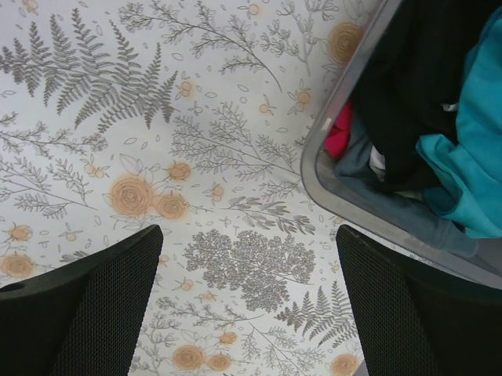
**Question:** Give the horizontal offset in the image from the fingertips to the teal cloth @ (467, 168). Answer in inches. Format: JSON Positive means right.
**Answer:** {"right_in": 7.2}

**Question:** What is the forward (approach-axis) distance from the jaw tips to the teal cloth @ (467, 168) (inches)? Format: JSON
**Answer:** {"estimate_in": 3.9}

